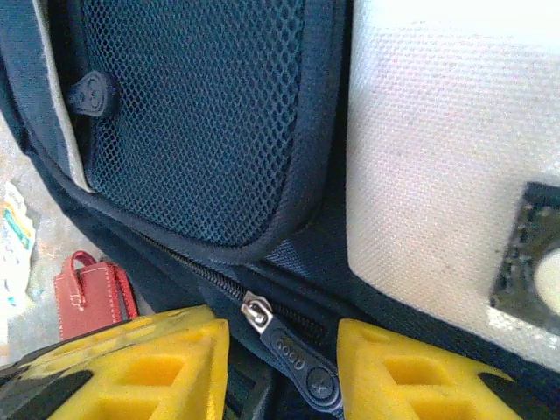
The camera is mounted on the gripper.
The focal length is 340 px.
Any idea how far the spot at (169,346) is from the red pouch at pixel (87,289)?
18.3 cm.
Would the red pouch at pixel (87,289) be more than 12 cm from the camera in this shot?
Yes.
In this picture, how far from the camera is the spot at (309,234)?
8.8 cm.
Is the spot at (169,346) less than 10 cm from the camera?
Yes.
How far off is the spot at (132,159) from whoever took this picture?
10.2 cm.
